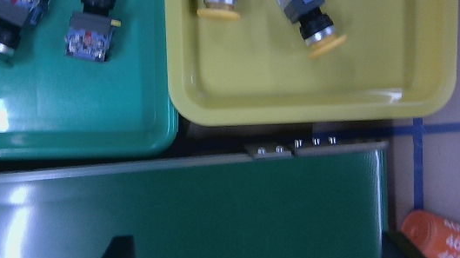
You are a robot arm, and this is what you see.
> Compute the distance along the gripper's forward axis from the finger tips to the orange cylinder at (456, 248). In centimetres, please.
about 20 cm
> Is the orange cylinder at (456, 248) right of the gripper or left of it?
right
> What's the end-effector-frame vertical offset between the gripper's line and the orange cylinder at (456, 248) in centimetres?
11 cm down
